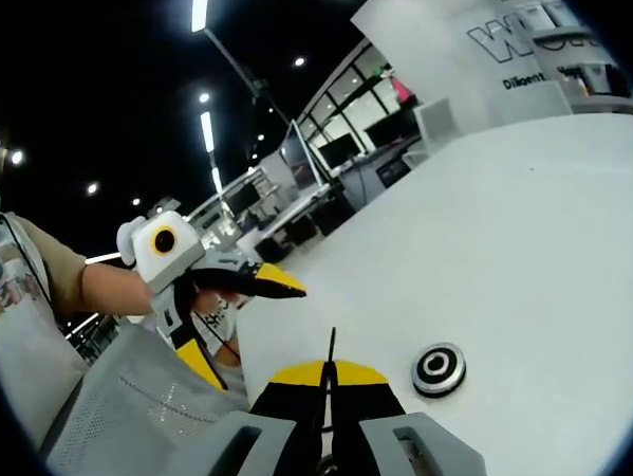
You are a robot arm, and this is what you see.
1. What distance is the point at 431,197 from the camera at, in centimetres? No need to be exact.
The camera is 44 centimetres from the point at 431,197.
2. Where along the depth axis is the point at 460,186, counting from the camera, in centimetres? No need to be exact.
Its depth is about 40 centimetres.
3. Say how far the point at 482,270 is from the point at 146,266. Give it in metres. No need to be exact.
They're about 0.34 metres apart.
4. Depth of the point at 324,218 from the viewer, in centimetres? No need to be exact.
That's 249 centimetres.
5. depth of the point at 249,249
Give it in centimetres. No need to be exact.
Around 330 centimetres.
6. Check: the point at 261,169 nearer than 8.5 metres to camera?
Yes.
